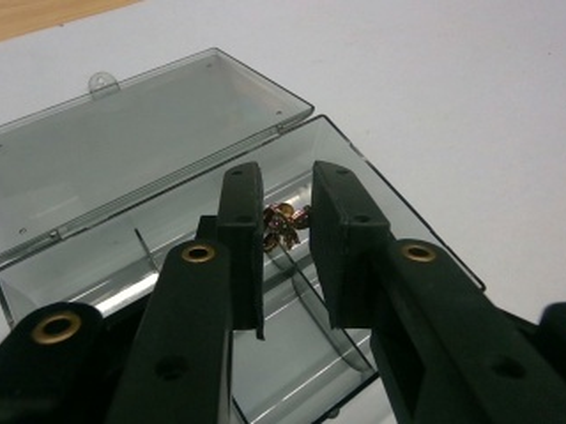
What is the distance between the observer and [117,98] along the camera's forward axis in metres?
0.270

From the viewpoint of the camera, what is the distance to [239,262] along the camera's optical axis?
84mm

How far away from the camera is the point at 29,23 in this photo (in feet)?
1.017

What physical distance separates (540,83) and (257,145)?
272mm

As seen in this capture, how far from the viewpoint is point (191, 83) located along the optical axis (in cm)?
28.7

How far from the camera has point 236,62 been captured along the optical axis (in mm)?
304

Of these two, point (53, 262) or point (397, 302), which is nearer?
point (397, 302)

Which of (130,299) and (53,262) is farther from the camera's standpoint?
(130,299)

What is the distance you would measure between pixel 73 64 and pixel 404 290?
0.311 meters

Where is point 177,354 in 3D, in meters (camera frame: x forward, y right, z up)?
(0.054, -0.015, -0.020)

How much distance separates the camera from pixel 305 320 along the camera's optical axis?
0.677 ft

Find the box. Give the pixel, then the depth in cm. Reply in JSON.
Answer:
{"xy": [404, 221], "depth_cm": 20.4}

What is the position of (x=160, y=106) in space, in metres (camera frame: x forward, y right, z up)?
(0.272, -0.089, 0.076)

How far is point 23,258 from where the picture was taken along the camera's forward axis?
161mm

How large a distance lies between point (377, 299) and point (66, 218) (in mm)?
201

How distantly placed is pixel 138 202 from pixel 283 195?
0.093 meters

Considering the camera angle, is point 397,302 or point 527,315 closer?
point 397,302

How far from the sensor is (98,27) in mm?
310
